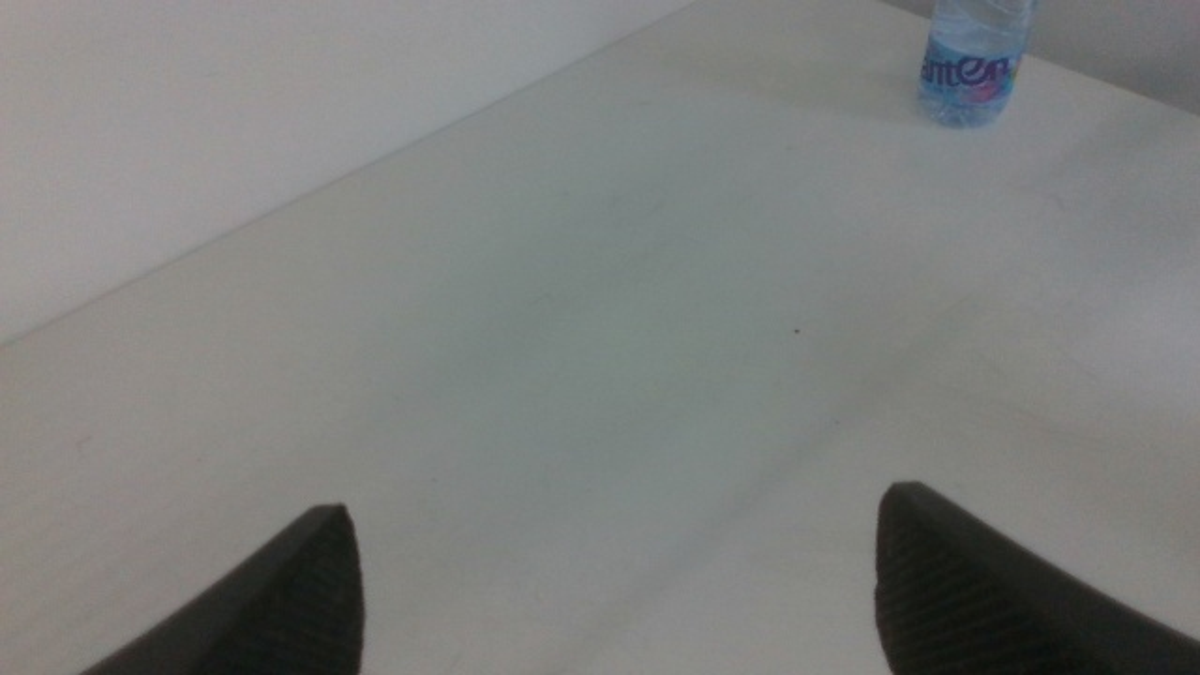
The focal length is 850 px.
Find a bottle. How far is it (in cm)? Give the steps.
Pixel: (975, 68)
Opposite edges: (926, 49), (1017, 69)
Apparent size = √((1017 − 926)² + (69 − 49)²) = 93 px
True size ≈ 6.1 cm
Depth = focal length × true size / apparent size = 850 × 6.1 / 93 = 55.8 cm
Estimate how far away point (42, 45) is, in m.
0.45
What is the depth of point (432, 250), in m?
0.57
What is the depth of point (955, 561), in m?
0.10
